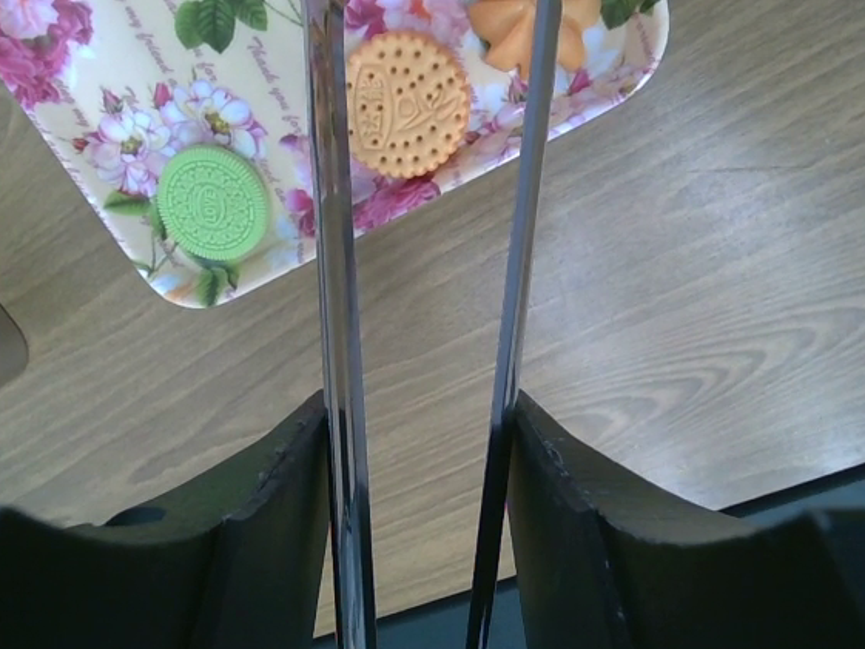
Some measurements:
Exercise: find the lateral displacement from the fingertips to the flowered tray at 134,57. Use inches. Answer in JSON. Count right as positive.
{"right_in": -4.1}

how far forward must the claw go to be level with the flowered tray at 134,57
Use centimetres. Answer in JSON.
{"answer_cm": 13.5}

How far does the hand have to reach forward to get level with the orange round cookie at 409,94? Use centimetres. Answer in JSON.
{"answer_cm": 11.0}

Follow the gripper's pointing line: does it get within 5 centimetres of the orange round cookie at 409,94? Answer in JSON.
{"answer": true}

